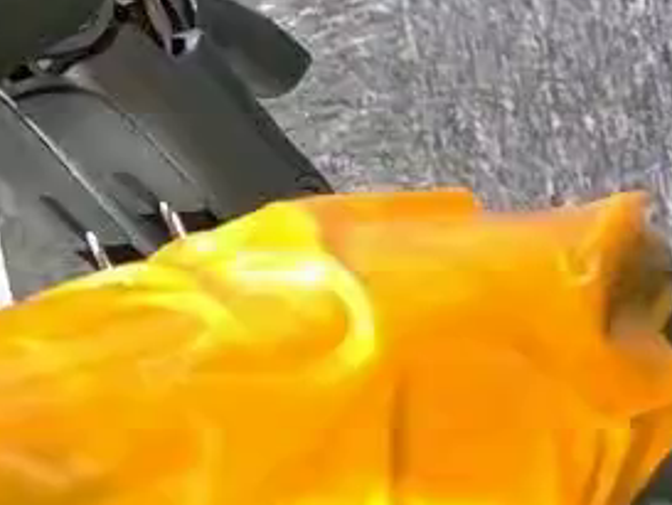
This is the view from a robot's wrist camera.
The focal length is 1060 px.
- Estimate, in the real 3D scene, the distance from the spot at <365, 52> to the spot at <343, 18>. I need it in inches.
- 0.9 inches
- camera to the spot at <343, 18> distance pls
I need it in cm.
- 59.4 centimetres
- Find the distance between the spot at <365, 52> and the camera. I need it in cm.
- 59.0 centimetres
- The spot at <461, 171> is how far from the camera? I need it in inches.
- 22.3 inches
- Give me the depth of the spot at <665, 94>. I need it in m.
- 0.496 metres
